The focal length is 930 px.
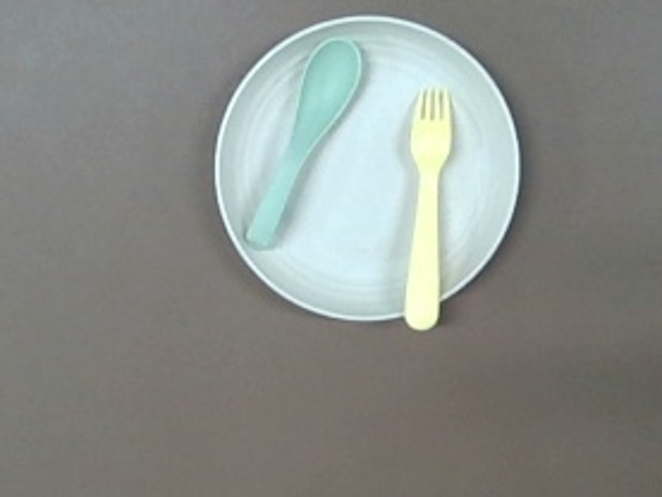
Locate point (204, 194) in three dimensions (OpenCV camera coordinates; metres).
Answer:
(-0.087, -0.037, 0.638)

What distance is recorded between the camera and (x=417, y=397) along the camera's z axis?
0.65 meters

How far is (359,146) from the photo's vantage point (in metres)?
0.63

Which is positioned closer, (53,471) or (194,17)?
(194,17)

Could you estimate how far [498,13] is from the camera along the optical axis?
616 mm

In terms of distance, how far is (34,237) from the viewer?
64.5 centimetres

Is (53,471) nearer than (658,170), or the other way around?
(658,170)

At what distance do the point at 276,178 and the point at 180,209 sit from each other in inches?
2.83

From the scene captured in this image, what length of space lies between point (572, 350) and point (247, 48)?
0.30 metres

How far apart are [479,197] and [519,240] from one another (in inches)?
1.64

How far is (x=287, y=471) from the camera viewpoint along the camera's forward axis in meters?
0.66

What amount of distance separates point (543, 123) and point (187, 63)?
0.24 m

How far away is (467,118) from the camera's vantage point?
0.62 meters

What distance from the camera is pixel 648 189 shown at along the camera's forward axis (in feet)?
2.05

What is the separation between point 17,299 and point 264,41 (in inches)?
9.88

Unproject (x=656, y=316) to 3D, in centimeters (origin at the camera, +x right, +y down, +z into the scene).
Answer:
(22.1, 4.7, 63.6)

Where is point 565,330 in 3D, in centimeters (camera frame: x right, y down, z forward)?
(16.1, 5.7, 64.0)

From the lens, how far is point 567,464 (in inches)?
25.64

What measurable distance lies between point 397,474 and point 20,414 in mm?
276

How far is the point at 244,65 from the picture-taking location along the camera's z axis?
2.055 feet
